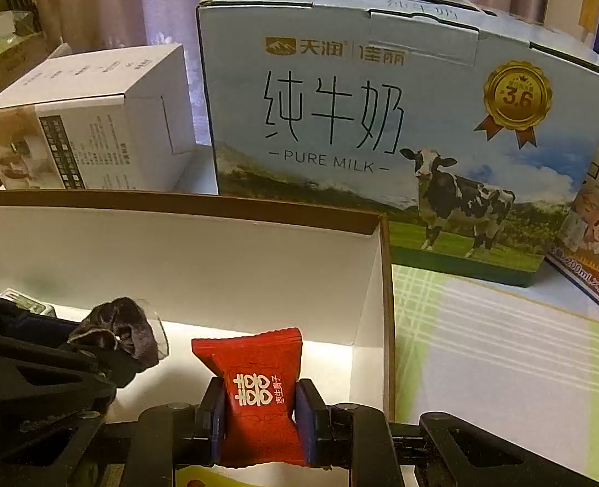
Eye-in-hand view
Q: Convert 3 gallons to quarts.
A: 12 quarts
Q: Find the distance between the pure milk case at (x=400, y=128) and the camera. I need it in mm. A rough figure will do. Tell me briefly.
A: About 258 millimeters.
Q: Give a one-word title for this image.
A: Grasping
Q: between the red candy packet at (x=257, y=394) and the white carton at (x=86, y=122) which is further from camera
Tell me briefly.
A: The white carton is the farther one.
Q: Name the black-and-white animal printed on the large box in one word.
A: Cow
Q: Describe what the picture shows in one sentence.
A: A black gripper holds a small red packet over an open box, with a milk carton and a white box on the table behind it.
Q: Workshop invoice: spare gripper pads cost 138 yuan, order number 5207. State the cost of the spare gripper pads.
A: The spare gripper pads cost 138 yuan.
